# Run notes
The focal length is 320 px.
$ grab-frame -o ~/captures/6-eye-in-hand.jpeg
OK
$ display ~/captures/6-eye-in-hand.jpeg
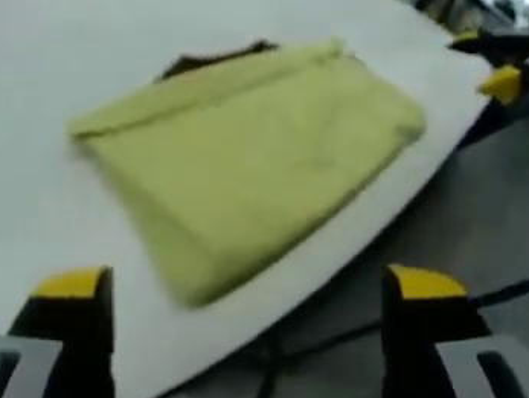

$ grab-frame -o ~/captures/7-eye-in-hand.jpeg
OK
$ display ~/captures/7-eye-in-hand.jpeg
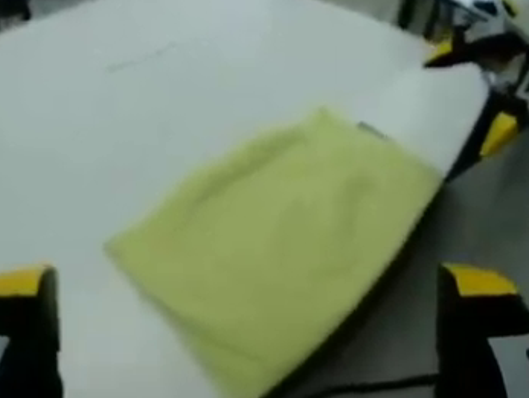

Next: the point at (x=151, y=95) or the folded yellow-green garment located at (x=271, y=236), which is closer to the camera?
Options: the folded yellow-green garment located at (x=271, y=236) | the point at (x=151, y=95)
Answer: the folded yellow-green garment located at (x=271, y=236)
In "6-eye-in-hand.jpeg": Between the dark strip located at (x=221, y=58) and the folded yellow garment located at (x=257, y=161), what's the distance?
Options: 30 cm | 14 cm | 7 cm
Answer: 14 cm
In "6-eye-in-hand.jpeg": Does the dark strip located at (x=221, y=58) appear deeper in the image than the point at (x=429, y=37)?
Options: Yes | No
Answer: No
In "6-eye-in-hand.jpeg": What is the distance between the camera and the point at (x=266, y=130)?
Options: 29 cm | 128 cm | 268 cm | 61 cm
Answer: 29 cm
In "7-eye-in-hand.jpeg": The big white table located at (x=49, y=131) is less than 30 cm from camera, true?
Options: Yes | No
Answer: No
